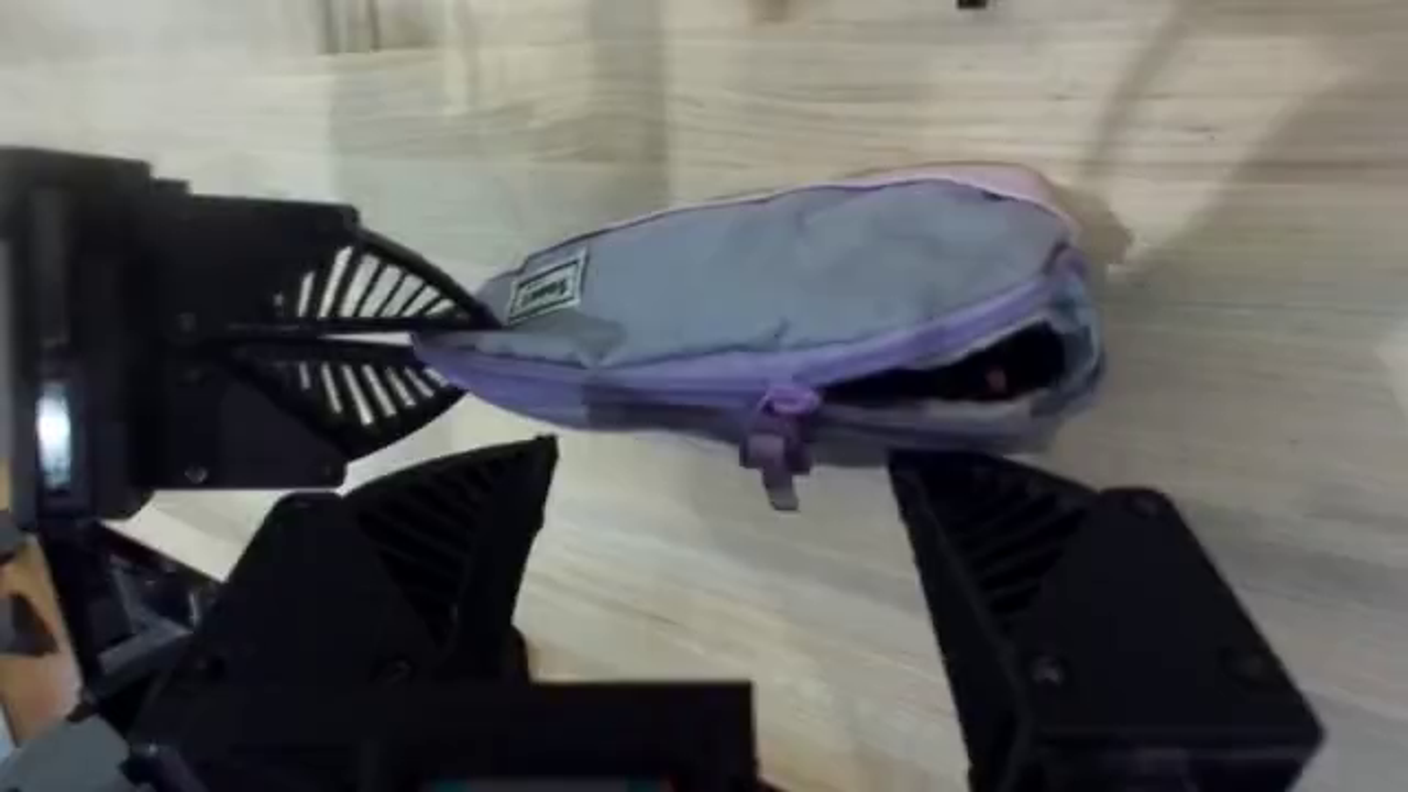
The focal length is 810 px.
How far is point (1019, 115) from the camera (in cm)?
23.3
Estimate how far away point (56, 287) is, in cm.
20.8
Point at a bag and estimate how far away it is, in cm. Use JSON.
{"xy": [828, 320], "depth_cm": 19.0}
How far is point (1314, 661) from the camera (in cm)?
23.5
